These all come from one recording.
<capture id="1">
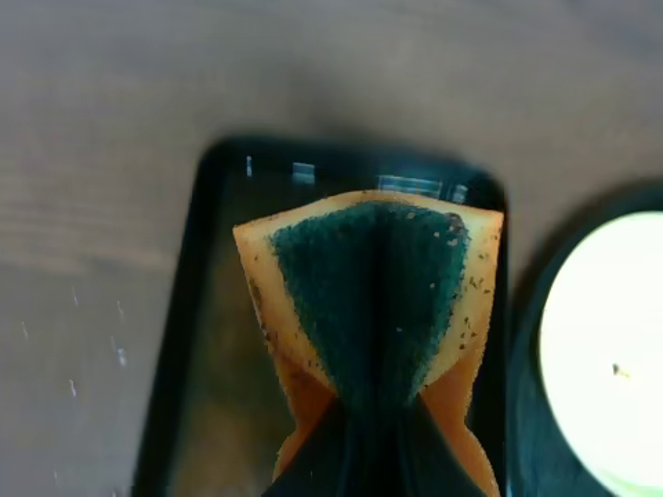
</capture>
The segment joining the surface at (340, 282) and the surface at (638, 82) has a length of 39 cm.
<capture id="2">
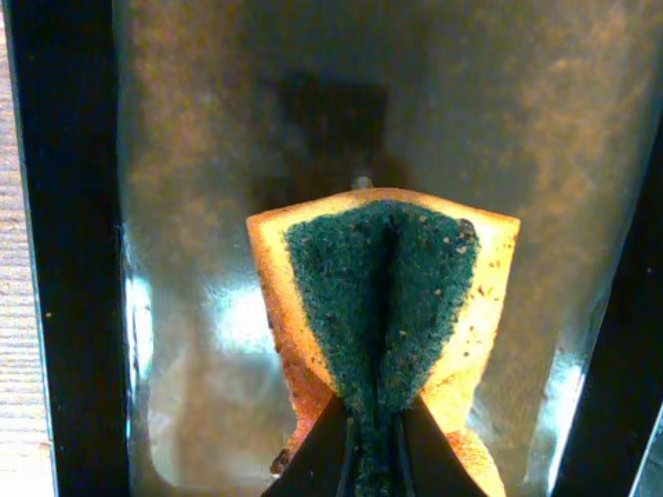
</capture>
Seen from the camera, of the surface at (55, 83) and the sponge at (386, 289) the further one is the surface at (55, 83).
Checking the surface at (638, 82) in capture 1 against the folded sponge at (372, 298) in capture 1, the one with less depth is the folded sponge at (372, 298) in capture 1.
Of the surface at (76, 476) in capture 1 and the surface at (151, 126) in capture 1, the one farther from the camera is the surface at (151, 126) in capture 1.
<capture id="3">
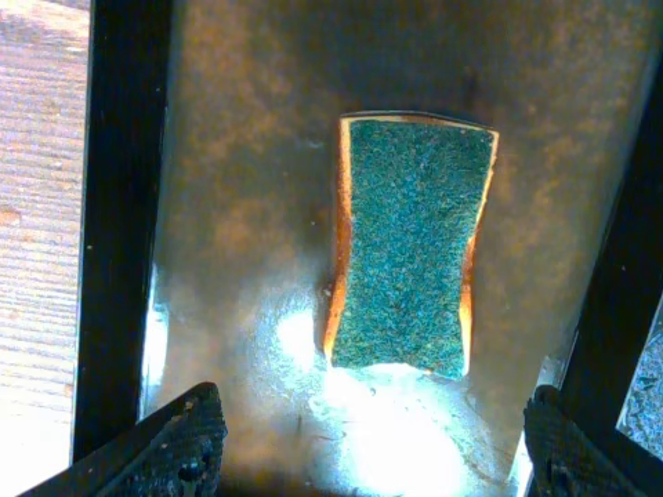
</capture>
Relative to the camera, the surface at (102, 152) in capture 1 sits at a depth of 30 cm.
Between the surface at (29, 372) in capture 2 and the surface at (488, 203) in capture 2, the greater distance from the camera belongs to the surface at (29, 372) in capture 2.
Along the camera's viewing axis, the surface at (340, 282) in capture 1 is 8 cm out.
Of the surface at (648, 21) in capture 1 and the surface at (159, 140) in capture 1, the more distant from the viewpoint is the surface at (648, 21) in capture 1.
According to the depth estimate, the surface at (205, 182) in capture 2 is 15 cm from the camera.
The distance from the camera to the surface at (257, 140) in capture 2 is 15 cm.
